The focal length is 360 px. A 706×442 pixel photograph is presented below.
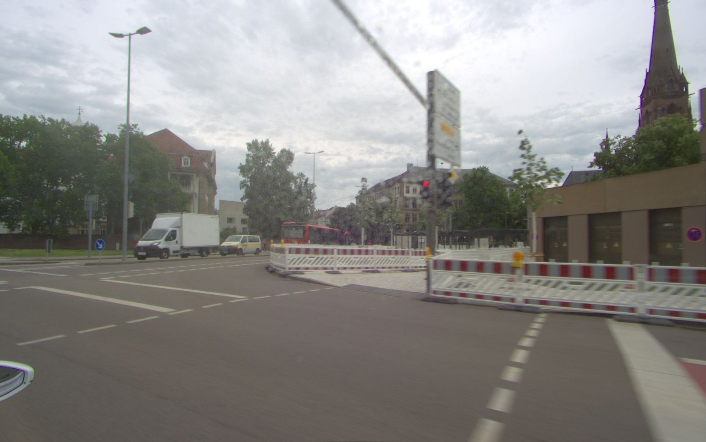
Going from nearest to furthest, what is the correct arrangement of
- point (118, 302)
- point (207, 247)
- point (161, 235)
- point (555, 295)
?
point (118, 302), point (555, 295), point (161, 235), point (207, 247)

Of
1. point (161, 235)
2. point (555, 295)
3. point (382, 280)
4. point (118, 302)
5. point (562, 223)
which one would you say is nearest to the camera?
point (118, 302)

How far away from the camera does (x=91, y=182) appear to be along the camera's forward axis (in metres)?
53.8

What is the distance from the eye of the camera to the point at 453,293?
352 inches

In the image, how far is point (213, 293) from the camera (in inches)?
381

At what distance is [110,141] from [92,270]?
5221cm

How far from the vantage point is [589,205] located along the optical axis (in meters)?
19.5

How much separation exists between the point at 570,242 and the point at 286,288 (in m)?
17.3

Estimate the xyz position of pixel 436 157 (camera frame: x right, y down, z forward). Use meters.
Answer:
(2.27, -1.83, 9.83)

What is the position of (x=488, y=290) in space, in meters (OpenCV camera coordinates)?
(4.07, 1.82, 10.93)

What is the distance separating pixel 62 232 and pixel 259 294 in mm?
59600

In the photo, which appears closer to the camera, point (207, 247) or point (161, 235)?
point (161, 235)

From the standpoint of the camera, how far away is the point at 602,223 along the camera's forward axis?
62.9 ft

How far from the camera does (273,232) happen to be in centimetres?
6910

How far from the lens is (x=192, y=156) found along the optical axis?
240 ft

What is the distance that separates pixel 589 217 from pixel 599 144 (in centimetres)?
5811

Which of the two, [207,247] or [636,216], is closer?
[636,216]

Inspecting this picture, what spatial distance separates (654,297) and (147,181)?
60.9 metres

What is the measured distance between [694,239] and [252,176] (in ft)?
225

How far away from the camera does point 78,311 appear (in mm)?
7093

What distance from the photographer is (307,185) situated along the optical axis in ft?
247

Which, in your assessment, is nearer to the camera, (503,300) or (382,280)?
(503,300)

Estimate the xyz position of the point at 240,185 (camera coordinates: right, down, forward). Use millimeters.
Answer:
(-24913, -9039, 79691)
